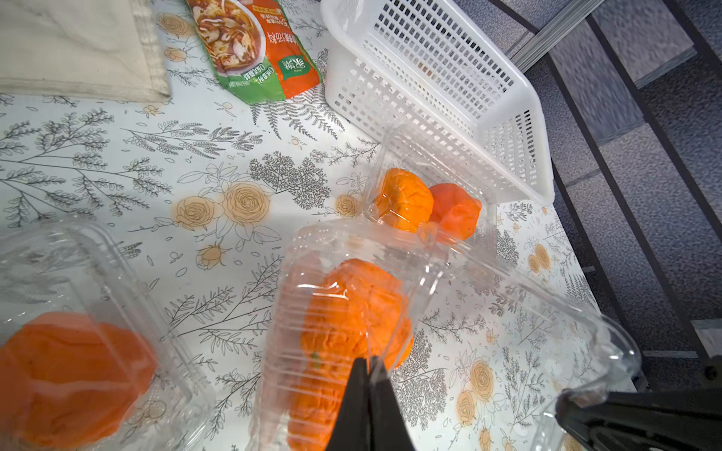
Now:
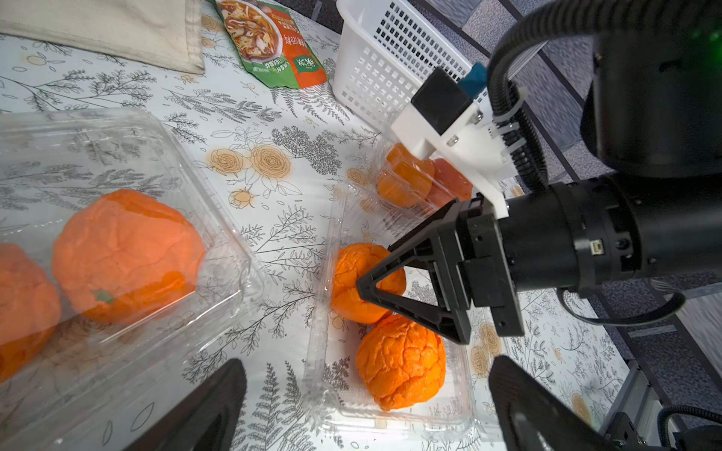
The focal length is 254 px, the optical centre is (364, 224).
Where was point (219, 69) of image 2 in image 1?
[189, 90]
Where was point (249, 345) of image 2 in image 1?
[213, 428]
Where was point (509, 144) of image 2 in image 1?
moved
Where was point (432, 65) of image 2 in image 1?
[448, 51]
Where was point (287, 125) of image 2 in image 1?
[268, 151]
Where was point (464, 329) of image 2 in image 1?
moved
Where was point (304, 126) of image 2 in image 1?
[288, 149]
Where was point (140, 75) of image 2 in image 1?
[95, 116]
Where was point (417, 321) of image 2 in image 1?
moved
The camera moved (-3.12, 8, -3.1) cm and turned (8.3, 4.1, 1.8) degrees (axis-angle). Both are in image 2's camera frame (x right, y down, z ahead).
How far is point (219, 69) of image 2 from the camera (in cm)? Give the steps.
In image 1: (189, 90)
Lens distortion: small, but non-square pixels can throw off triangulation
Depth: about 28.2 cm
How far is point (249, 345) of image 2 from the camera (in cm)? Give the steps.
In image 1: (213, 428)
Lens distortion: small, but non-square pixels can throw off triangulation
Depth: about 17.7 cm
